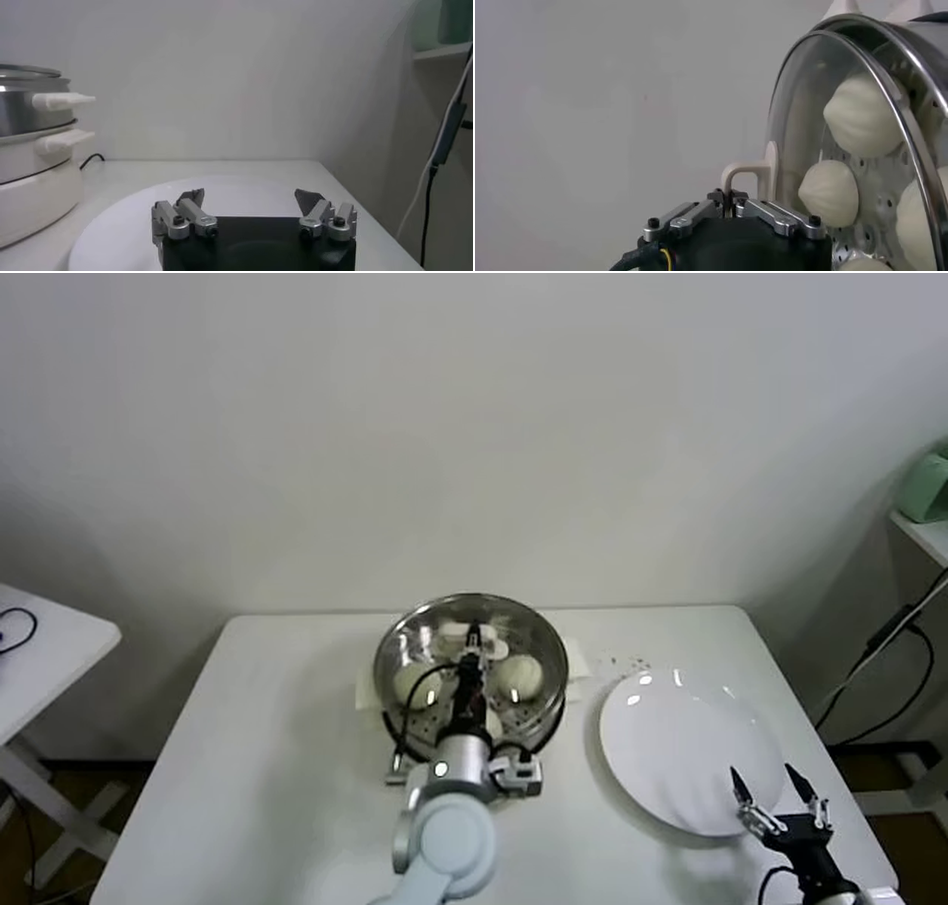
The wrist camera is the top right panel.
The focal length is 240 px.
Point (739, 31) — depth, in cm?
I'd say 53 centimetres.
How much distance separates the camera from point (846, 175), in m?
Close to 0.26 metres.
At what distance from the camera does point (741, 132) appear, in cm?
Roughly 53 centimetres from the viewpoint.
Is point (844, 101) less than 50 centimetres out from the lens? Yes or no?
Yes
